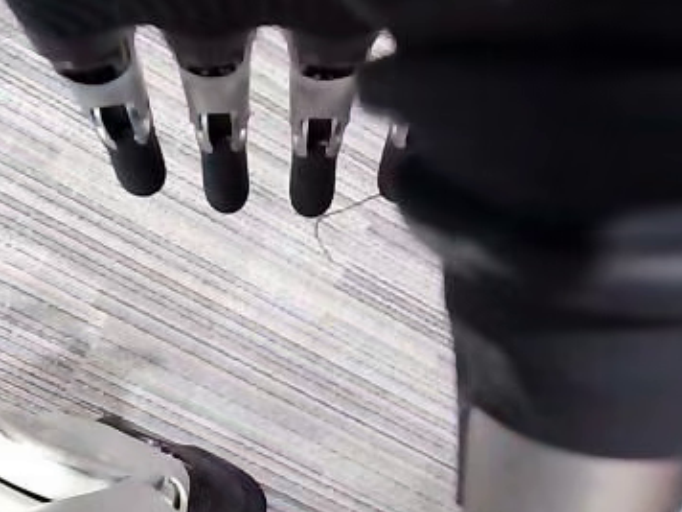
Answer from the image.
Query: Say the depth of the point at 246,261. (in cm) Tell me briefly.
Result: I'd estimate 59.4 cm.
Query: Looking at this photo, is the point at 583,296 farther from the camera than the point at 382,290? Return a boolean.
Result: False
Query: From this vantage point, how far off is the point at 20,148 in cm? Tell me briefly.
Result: Around 55.6 cm.
